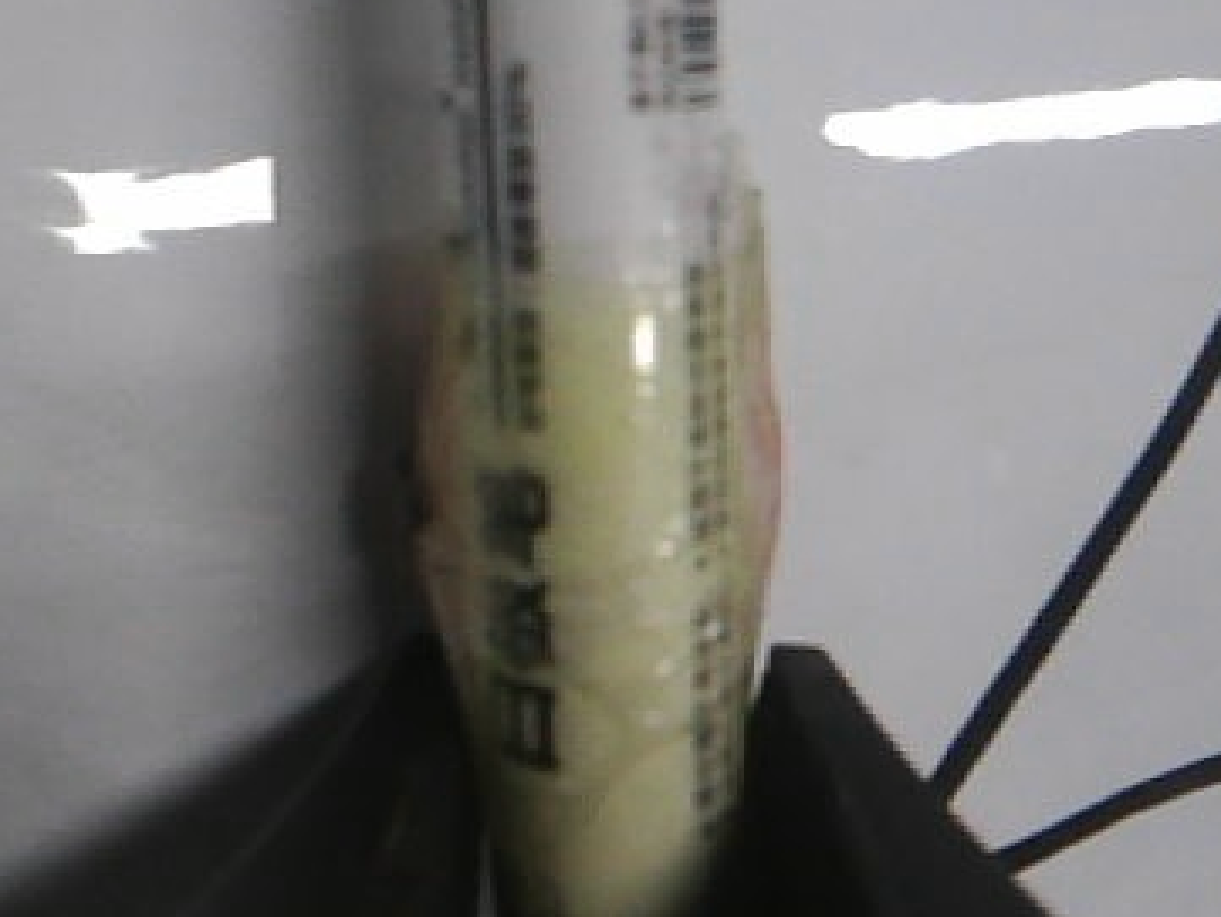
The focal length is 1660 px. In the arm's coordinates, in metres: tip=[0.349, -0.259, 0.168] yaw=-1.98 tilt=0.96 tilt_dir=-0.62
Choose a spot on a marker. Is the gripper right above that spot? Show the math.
Marker: at (596, 414)
Going straight down, the gripper lands at: (604, 769)
Gap right in the picture ≈ -0.011 m
Gap up in the picture ≈ 0.010 m
Picture right, in the arm's axes = (cos(yaw), sin(yaw)) = (cos(-1.98), sin(-1.98)) = (-0.398, -0.917)
Picture up, in the arm's axes = (-sin(yaw), cos(yaw)) = (0.917, -0.398)
Move = gap right × picture right + gap up × picture up = -0.011 × (-0.398, -0.917) + 0.010 × (0.917, -0.398) = (0.014, 0.006) m
Target = tip + move = (0.349, -0.259) + (0.014, 0.006) = (0.363, -0.253) m
Length of the move = √(0.014² + 0.006²) = 0.015 m
Lined up (within 0.02 m)? 0.015 < 0.02, so yes
